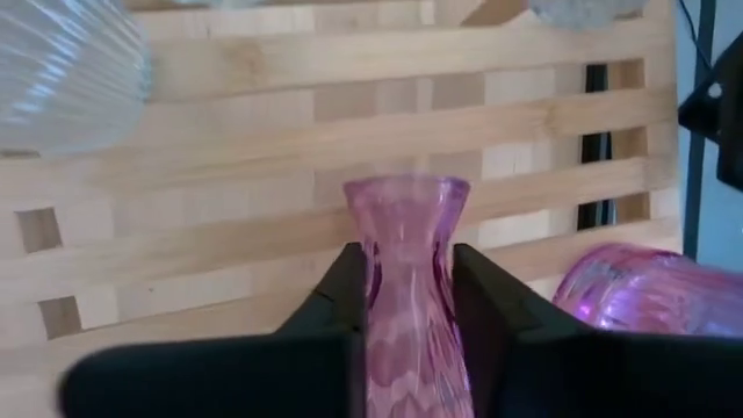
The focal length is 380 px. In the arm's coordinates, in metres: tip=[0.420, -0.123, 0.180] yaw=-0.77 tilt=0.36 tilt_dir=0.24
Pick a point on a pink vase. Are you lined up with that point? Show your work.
Pink vase: pixel (406, 303)
Spot straight below the gripper: (406, 273)
Error right in the picture ≈ -0.004 m
Error up in the picture ≈ -0.005 m
Picture right, in the arm's axes = (cos(yaw), sin(yaw)) = (cos(-0.77), sin(-0.77)) = (0.718, -0.696)
Picture up, in the arm's axes = (-sin(yaw), cos(yaw)) = (0.696, 0.718)
Move = error right · picture right + error up · picture up = -0.004 · (0.718, -0.696) + (-0.005) · (0.696, 0.718) = (-0.006, -0.001) m
New position = tip + move = (0.420, -0.123) + (-0.006, -0.001) = (0.414, -0.124) m
Length of the move = √((-0.006)² + (-0.001)²) = 0.006 m
Lined up (within 0.02 m)? 0.006 < 0.02, so yes
